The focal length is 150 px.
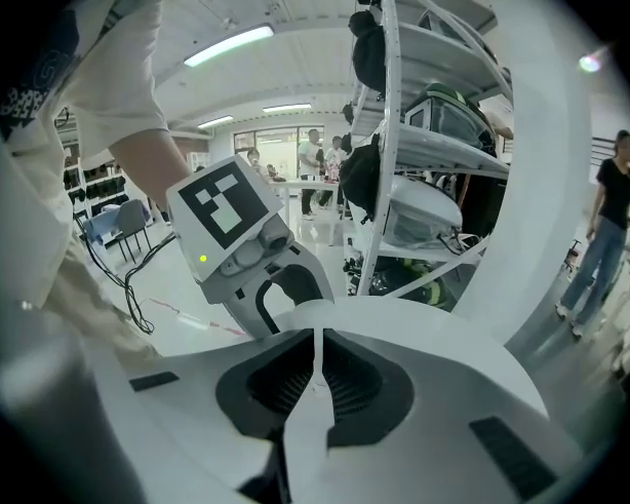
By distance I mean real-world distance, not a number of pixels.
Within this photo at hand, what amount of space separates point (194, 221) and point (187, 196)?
0.018 meters

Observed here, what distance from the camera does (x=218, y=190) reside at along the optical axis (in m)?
0.098

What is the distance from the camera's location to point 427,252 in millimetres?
543

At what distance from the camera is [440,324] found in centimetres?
18.7

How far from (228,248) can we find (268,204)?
5.1 cm

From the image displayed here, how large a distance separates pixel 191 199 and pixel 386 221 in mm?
607

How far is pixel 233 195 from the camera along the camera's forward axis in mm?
106

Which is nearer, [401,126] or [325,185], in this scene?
[401,126]

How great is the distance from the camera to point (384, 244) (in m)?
0.576

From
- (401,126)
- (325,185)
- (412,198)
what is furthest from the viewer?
(325,185)

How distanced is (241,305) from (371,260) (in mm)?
482

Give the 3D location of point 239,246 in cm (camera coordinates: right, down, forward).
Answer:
(-6.3, -0.4, 12.3)

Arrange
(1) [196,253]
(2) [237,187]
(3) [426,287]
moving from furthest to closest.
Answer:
(3) [426,287]
(2) [237,187]
(1) [196,253]

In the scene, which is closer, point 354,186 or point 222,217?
point 222,217

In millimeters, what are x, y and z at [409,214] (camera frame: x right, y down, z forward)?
(339, -137, 493)

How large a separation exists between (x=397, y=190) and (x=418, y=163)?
68.9 centimetres

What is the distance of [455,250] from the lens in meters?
0.522

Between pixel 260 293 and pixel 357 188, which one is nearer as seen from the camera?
pixel 260 293

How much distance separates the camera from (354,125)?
1.336 m

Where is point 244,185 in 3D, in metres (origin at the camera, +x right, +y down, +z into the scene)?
(-0.056, -0.053, 0.113)

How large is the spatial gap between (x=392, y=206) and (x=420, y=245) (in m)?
0.202

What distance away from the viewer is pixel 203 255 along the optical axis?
8.9cm

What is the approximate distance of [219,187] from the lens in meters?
0.098
